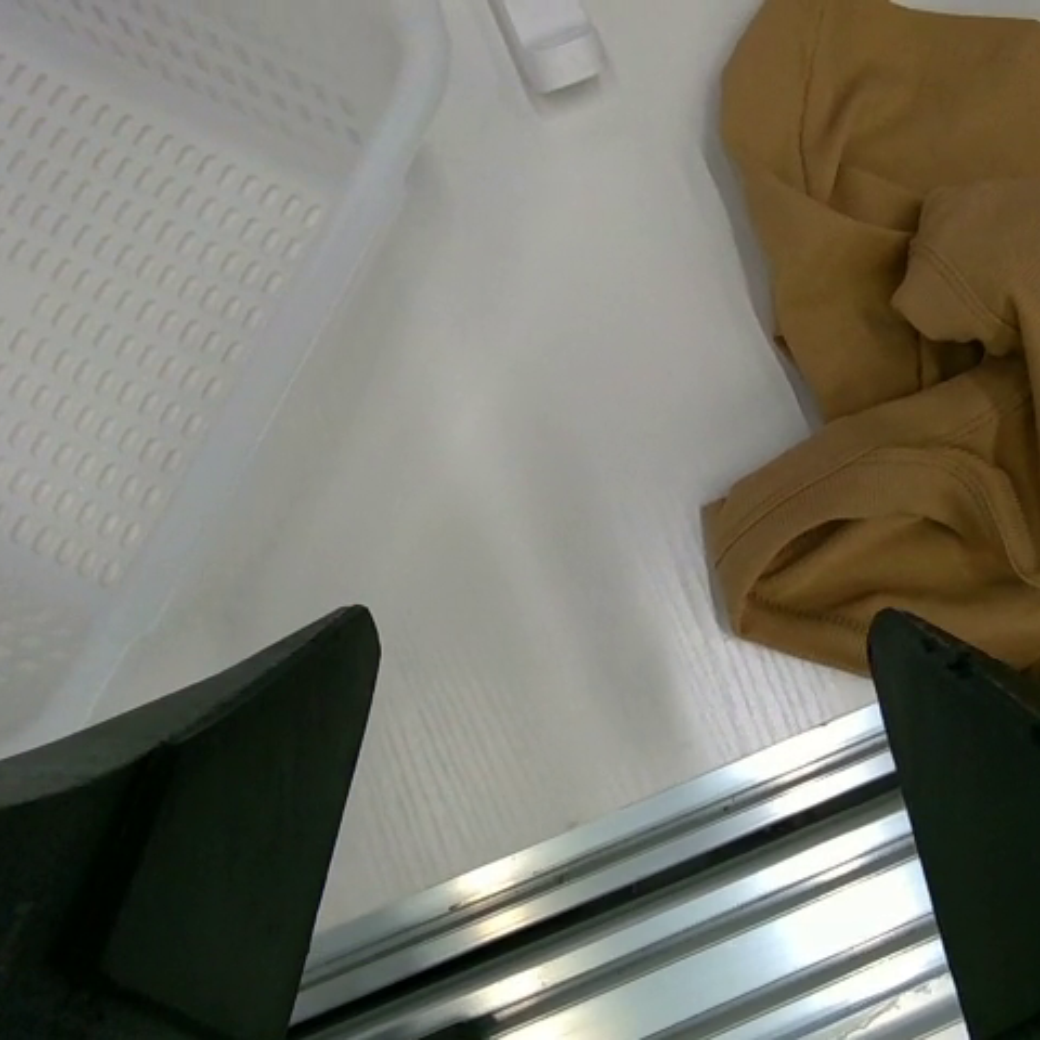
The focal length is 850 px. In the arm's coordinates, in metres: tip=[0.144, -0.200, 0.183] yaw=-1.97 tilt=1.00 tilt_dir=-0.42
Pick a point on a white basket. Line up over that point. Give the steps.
White basket: at (172, 172)
Spot straight below the gripper: (612, 641)
Error right in the image ≈ -0.179 m
Error up in the image ≈ 0.182 m
Image right, in the arm's axes = (cos(yaw), sin(yaw)) = (cos(-1.97), sin(-1.97)) = (-0.389, -0.921)
Image up, in the arm's axes = (-sin(yaw), cos(yaw)) = (0.921, -0.389)
Move = error right × image right + error up × image up = -0.179 × (-0.389, -0.921) + 0.182 × (0.921, -0.389) = (0.237, 0.094) m
Goal = tip + move = (0.144, -0.200) + (0.237, 0.094) = (0.381, -0.106) m
Length of the move = √(0.237² + 0.094²) = 0.255 m
Lined up before moving (within 0.02 m)? 0.255 ≥ 0.02, so no
